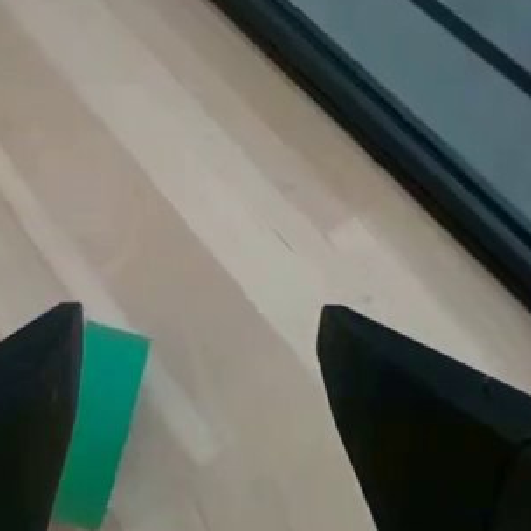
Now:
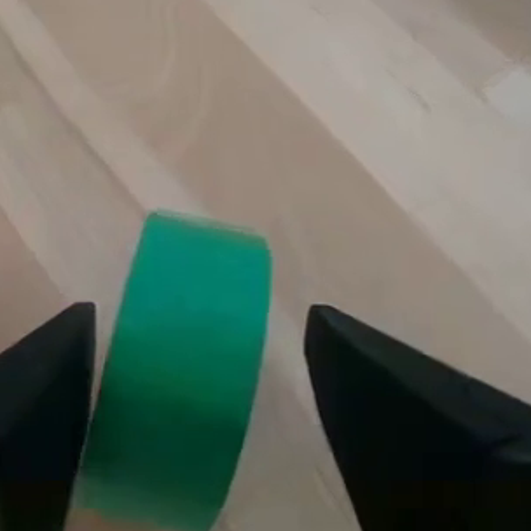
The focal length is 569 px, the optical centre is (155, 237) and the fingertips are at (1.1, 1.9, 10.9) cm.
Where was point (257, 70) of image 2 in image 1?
[171, 214]
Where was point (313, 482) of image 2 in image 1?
[188, 506]
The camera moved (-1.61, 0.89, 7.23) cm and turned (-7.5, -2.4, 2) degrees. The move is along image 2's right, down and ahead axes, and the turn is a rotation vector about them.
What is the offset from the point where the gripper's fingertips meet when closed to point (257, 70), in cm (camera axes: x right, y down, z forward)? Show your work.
In image 1: (171, 214)
Lens distortion: small
Without the rotation = (171, 214) rotated by (7.5, 2.4, -2) degrees = (193, 137)
Parallax in y = 137 − 70 = 67 px
Pixels from centre = 137 − 237 = -100 px
Depth = (focal length × move down − pixels from centre × move ahead) / parallax = (569 × 0.89 − (-100) × 7.23) / 67 = (506.41 − (-723)) / 67 = 1229.41 / 67 = 18.3 cm
Right of the camera = (x − centre x) × depth / focal length = (257 − 155) × 18.3 / 569 = 3.3 cm
Down from the camera = (y − centre y) × depth / focal length = (70 − 237) × 18.3 / 569 = -5.4 cm
Offset = (right, down, depth) − fingertips = (3.3, -5.4, 18.3) − (1.1, 1.9, 10.9) = (2.2, -7.3, 7.4) cm
Is that point where the fingertips would close? no
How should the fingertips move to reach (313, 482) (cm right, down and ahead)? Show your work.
In image 1: (188, 506)
Lens distortion: small
Without the rotation = (188, 506) rotated by (7.5, 2.4, -2) degrees = (217, 419)
Parallax in x = 217 − 313 = -96 px
Pixels from centre = 217 − 155 = 62 px
Depth = (focal length × move right − pixels from centre × move ahead) / parallax = (569 × (-1.61) − 62 × 7.23) / (-96) = (-916.09 − 448.26) / (-96) = -1364.35 / (-96) = 14.2 cm
Right of the camera = (x − centre x) × depth / focal length = (313 − 155) × 14.2 / 569 = 3.9 cm
Down from the camera = (y − centre y) × depth / focal length = (482 − 237) × 14.2 / 569 = 6.1 cm
Offset = (right, down, depth) − fingertips = (3.9, 6.1, 14.2) − (1.1, 1.9, 10.9) = (2.8, 4.2, 3.3) cm
Is that point where the fingertips would close? no
